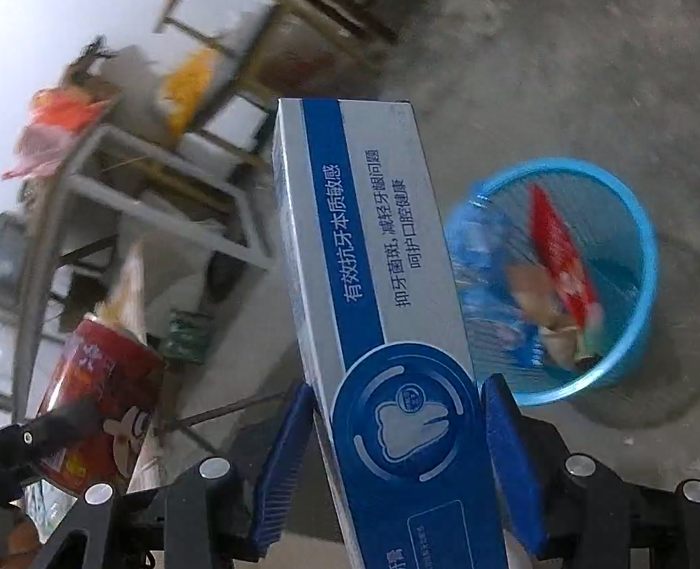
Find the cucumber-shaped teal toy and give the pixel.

I can't find the cucumber-shaped teal toy in this picture.

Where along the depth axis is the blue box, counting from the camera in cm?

11.4 centimeters

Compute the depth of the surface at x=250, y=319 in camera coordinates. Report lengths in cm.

129.4 centimeters

